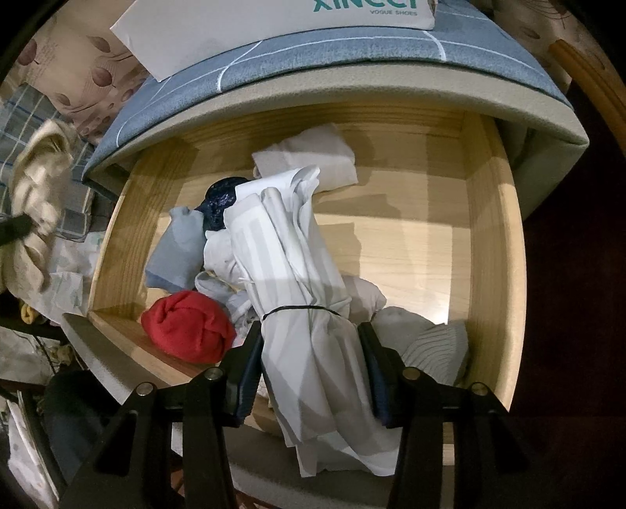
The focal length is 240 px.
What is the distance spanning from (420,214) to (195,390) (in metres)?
0.207

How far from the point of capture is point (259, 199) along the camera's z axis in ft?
0.401

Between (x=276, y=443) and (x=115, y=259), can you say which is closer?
(x=276, y=443)

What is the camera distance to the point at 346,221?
214 millimetres

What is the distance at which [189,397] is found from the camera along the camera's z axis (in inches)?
2.38

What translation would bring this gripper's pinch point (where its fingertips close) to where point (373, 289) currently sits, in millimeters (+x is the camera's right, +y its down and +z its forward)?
(46, -19, 54)

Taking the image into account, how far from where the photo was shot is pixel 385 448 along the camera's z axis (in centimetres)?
7.1

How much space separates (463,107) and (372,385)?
0.127 meters

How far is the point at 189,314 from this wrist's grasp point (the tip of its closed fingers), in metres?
0.089

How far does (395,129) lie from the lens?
22.0 centimetres

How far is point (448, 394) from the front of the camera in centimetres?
6.6

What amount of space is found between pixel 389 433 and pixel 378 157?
23.2cm

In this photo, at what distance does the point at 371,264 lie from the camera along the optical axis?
19.8 centimetres

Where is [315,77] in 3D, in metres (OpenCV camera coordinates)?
(0.002, -0.093, 0.093)

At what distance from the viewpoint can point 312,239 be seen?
0.118m

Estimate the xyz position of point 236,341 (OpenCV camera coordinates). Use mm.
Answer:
(-58, 57, 174)

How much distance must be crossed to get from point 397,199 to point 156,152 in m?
0.325

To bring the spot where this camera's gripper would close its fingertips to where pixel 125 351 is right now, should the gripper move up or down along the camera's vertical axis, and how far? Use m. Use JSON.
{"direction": "down", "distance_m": 0.043}

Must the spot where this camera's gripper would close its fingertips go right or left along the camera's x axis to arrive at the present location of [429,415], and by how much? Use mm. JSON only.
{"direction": "right", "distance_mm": 33}

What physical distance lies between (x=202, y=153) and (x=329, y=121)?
0.652ft

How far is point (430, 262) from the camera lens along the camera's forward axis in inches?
7.26

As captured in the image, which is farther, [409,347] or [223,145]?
[223,145]

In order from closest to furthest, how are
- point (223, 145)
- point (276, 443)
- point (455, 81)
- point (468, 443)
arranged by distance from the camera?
point (468, 443) → point (455, 81) → point (276, 443) → point (223, 145)

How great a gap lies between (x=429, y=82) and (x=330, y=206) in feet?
0.505

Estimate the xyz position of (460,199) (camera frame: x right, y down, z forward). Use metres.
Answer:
(0.138, -0.062, 0.188)

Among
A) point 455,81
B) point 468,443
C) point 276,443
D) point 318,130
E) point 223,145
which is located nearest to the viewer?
point 468,443

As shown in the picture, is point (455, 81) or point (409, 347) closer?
point (455, 81)
